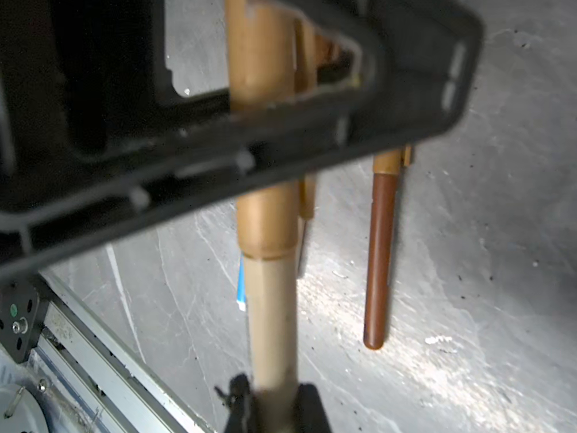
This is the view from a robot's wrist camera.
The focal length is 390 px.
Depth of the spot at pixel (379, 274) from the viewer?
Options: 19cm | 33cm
19cm
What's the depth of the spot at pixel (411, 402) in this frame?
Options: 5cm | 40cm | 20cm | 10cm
20cm
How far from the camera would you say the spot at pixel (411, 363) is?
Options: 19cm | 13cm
19cm
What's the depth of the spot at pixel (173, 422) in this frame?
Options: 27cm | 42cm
27cm
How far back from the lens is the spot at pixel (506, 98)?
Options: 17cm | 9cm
17cm
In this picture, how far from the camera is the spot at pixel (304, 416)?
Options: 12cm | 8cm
8cm
